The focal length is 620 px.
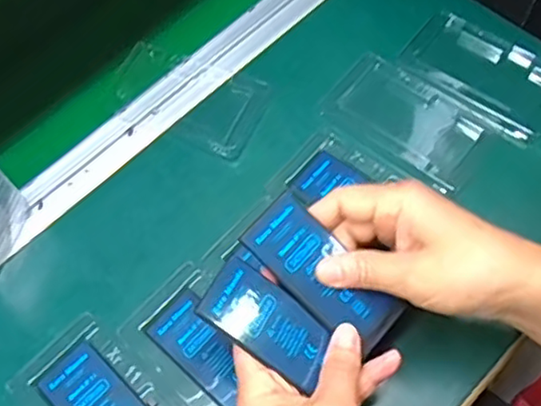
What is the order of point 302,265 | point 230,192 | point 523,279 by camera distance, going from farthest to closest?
point 230,192, point 302,265, point 523,279

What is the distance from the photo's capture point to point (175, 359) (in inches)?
16.16

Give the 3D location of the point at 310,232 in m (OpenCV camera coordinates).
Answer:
(0.024, 0.018, 0.373)

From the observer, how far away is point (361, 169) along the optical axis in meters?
0.469

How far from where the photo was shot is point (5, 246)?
0.455m

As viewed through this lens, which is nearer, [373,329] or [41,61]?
[373,329]

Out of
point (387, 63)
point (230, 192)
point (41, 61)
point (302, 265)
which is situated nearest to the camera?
point (302, 265)

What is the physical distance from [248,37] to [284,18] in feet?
0.124

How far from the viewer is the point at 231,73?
1.696 ft

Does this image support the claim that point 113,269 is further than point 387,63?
No

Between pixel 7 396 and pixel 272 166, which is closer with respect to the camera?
pixel 7 396

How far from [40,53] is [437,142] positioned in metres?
0.817

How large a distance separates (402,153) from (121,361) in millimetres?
258

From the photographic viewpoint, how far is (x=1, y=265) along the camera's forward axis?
0.445 meters

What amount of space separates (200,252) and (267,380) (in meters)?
0.133

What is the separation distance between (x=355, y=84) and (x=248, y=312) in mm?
242

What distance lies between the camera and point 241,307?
352mm

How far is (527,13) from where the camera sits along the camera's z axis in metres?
0.532

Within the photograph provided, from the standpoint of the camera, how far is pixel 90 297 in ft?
1.415

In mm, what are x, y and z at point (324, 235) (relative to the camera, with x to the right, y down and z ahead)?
(33, 20, 376)

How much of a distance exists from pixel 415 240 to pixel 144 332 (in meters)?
0.192

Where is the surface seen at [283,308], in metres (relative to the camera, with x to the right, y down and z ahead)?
(0.007, 0.061, 0.360)

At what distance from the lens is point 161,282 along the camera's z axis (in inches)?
17.10
